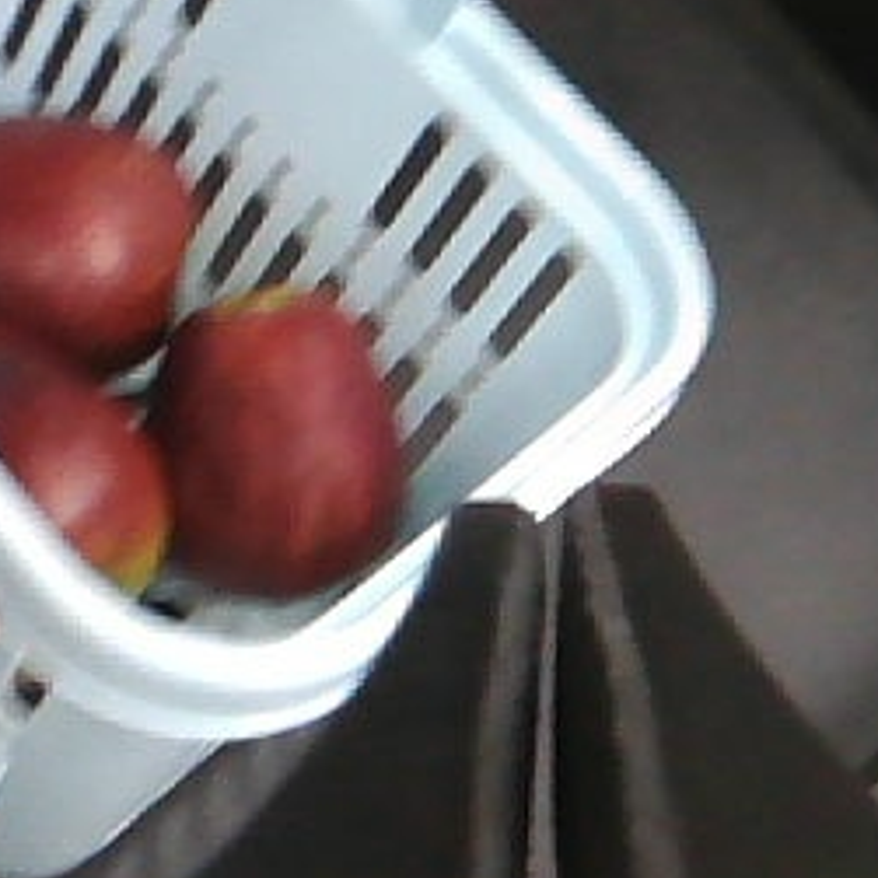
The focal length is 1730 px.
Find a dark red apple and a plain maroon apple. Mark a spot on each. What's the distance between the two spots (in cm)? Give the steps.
Dark red apple: pixel (47, 225), depth ≈ 44.8 cm
Plain maroon apple: pixel (271, 407), depth ≈ 44.2 cm
Gap in the image plane ≈ 7.5 cm
Depth gap = 44.8 − 44.2 = 0.6 cm
Straight-line distance = √(gap in the image plane² + depth gap²) = √(7.5² + 0.6²) = 7.5 cm
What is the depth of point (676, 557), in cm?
10.3
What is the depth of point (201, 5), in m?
0.527
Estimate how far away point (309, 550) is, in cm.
44.5
